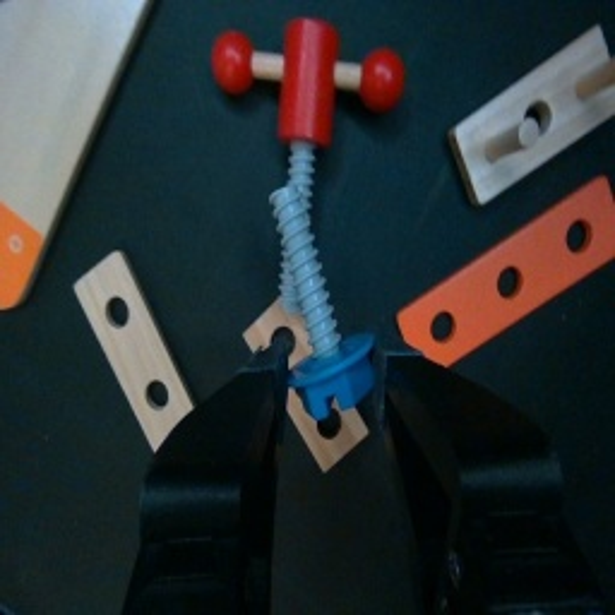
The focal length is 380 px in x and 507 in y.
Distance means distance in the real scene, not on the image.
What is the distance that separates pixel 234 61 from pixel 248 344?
9.6 cm

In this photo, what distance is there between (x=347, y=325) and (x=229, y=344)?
0.193ft

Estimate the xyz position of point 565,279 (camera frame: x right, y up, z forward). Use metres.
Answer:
(0.122, 0.009, 0.178)

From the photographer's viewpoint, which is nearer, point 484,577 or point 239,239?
point 484,577

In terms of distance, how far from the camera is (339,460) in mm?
195

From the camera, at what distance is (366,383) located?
12.7 centimetres

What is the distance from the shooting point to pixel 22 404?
0.196 m

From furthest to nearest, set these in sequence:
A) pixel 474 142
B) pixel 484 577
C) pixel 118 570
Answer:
pixel 118 570
pixel 474 142
pixel 484 577

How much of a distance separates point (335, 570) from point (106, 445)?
0.131 m

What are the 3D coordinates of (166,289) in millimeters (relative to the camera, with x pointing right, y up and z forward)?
(-71, 6, 187)

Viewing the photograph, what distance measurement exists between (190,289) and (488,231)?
14.6 cm

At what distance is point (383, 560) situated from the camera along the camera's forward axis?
19.9cm

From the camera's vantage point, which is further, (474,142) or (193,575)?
(474,142)

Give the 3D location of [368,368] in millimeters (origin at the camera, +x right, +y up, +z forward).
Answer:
(20, -16, 129)

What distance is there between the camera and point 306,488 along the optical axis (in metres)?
0.196

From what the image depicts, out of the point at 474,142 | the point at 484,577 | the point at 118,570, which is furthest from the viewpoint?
the point at 118,570

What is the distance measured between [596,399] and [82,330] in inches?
10.24

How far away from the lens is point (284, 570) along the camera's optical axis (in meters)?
0.202

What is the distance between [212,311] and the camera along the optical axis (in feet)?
0.614

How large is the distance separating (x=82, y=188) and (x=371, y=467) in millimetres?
177

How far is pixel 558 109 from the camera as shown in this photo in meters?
0.165

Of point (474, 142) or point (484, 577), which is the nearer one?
point (484, 577)

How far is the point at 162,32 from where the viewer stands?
0.566ft
